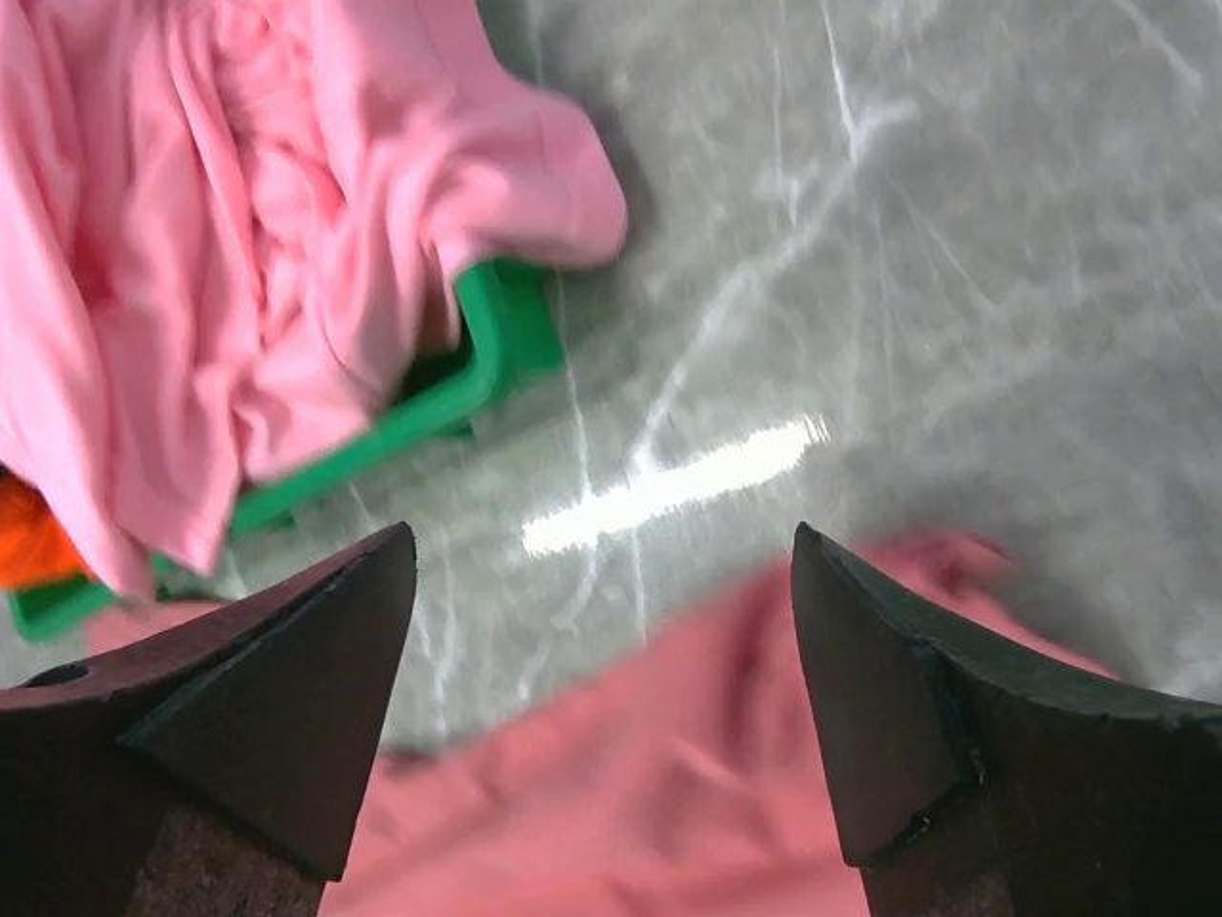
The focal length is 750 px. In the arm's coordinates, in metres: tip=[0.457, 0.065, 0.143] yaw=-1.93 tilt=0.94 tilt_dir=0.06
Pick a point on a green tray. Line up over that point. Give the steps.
Green tray: pixel (411, 409)
Where the gripper would land: (796, 492)
Offset right in the picture ≈ -0.118 m
Offset up in the picture ≈ 0.029 m
Picture right, in the arm's axes = (cos(yaw), sin(yaw)) = (cos(-1.93), sin(-1.93)) = (-0.352, -0.936)
Picture up, in the arm's axes = (-sin(yaw), cos(yaw)) = (0.936, -0.352)
Move = offset right × picture right + offset up × picture up = -0.118 × (-0.352, -0.936) + 0.029 × (0.936, -0.352) = (0.069, 0.100) m
New position = tip + move = (0.457, 0.065) + (0.069, 0.100) = (0.526, 0.165) m
Distance to move = √(0.069² + 0.100²) = 0.121 m
Lined up before moving (within 0.02 m)? 0.121 ≥ 0.02, so no
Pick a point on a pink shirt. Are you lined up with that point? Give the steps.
Pink shirt: pixel (231, 251)
Where the gripper would land: (796, 492)
Offset right in the picture ≈ -0.188 m
Offset up in the picture ≈ 0.088 m
Picture right, in the arm's axes = (cos(yaw), sin(yaw)) = (cos(-1.93), sin(-1.93)) = (-0.352, -0.936)
Picture up, in the arm's axes = (-sin(yaw), cos(yaw)) = (0.936, -0.352)
Move = offset right × picture right + offset up × picture up = -0.188 × (-0.352, -0.936) + 0.088 × (0.936, -0.352) = (0.149, 0.145) m
New position = tip + move = (0.457, 0.065) + (0.149, 0.145) = (0.606, 0.210) m
Distance to move = √(0.149² + 0.145²) = 0.208 m
Lined up (within 0.02 m)? 0.208 ≥ 0.02, so no
